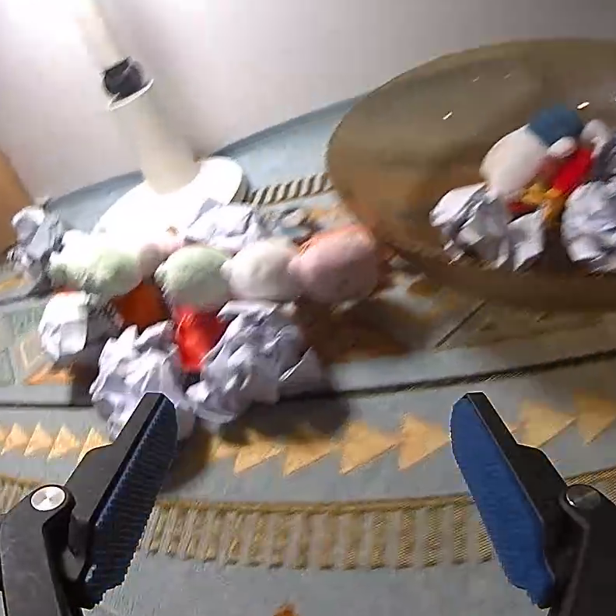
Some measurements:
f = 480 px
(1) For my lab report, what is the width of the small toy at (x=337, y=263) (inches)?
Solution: 1.6 in
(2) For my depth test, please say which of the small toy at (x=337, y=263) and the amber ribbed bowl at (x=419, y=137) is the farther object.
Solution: the amber ribbed bowl
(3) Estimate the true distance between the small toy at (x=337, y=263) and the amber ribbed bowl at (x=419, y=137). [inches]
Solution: 6.4 in
